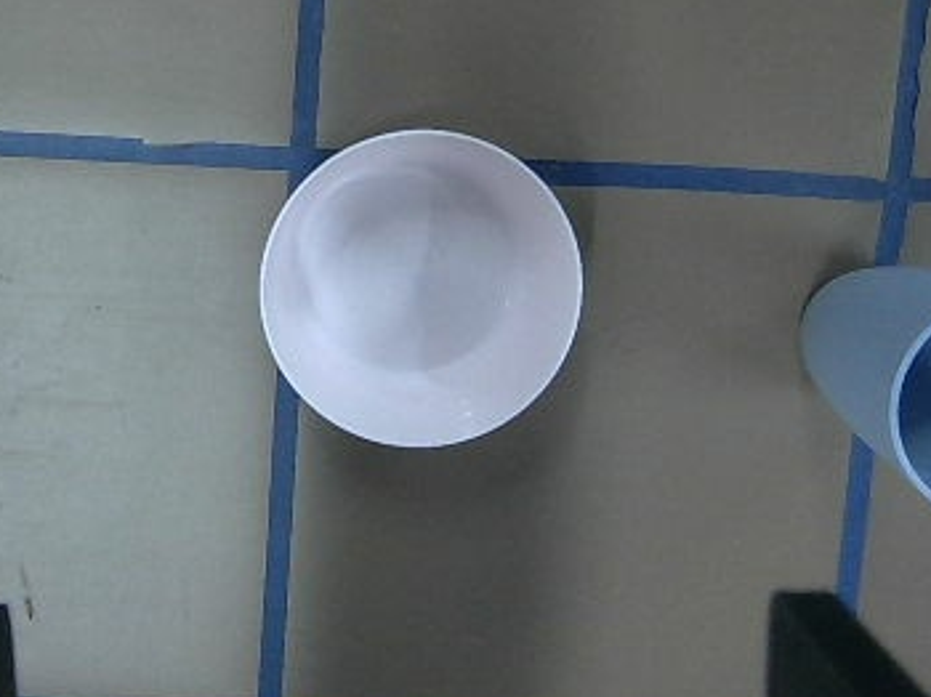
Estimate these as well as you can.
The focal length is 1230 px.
Sideways move to line up with the pale pink bowl seen at <418, 283>, please. Answer: right: 4.1 centimetres
Along the approach direction, how far is the pale pink bowl seen at <418, 283> past the fingertips? Answer: roughly 33.8 centimetres
